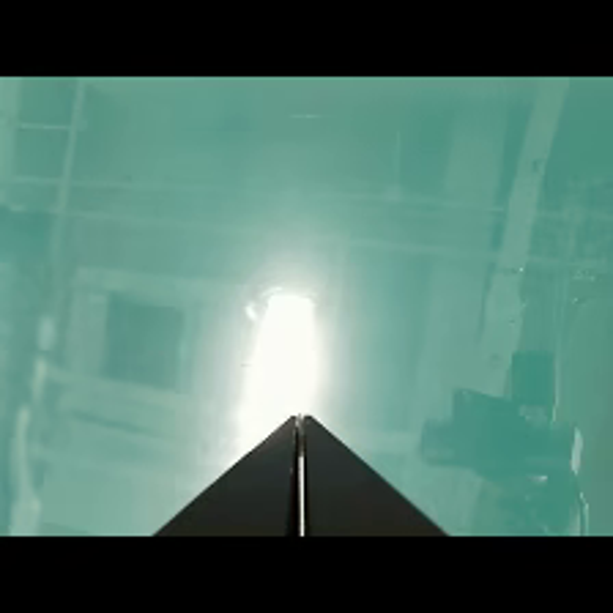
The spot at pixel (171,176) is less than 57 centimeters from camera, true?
Yes
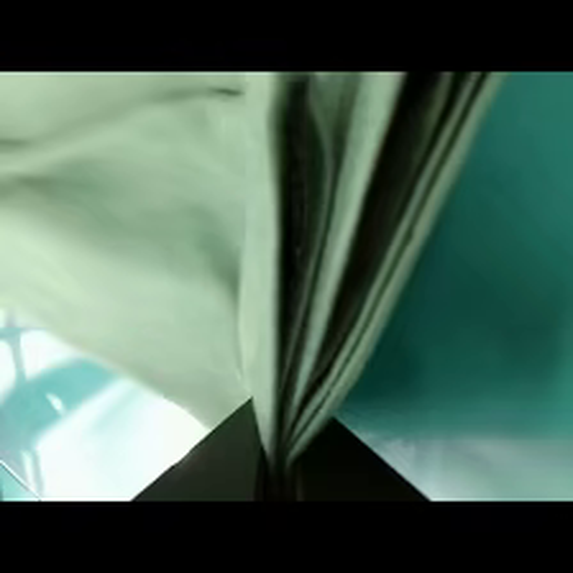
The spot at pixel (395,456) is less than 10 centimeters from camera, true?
No
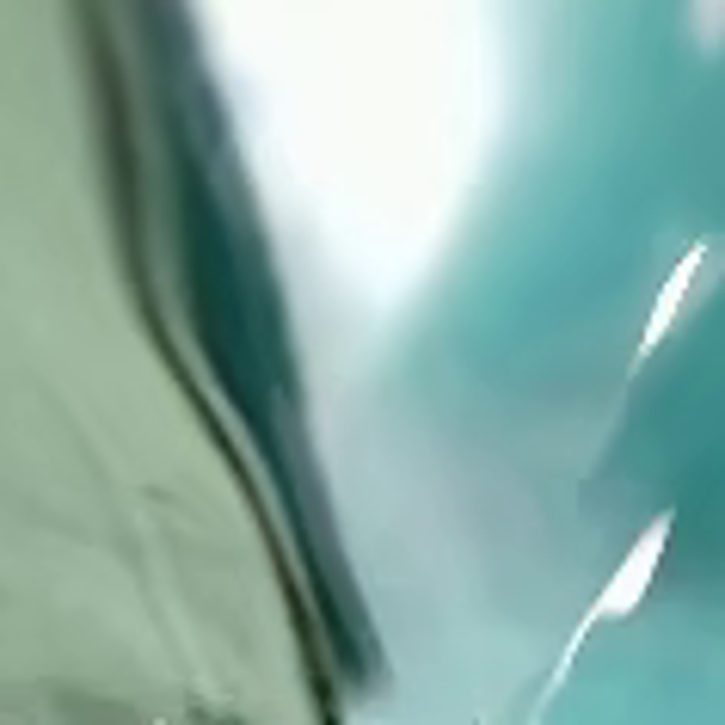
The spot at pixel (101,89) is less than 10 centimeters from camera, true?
No
